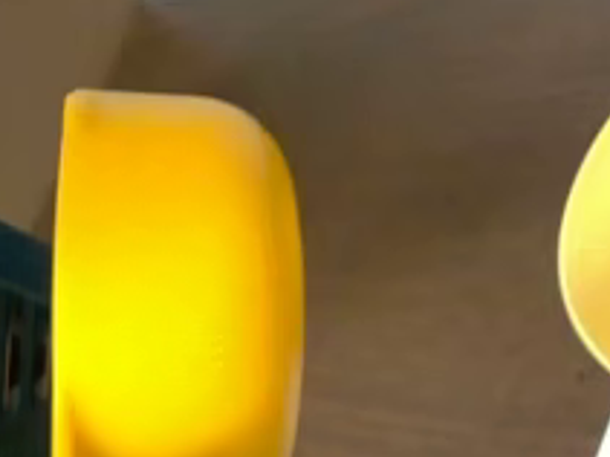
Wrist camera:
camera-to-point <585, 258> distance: 11.0 in.
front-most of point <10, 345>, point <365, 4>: Point <10, 345>.
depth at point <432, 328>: 17.1 in.
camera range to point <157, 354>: 4.1 in.
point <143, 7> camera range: 40.4 in.
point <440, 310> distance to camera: 17.1 in.
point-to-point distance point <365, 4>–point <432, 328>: 10.6 in.
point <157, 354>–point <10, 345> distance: 2.2 in.
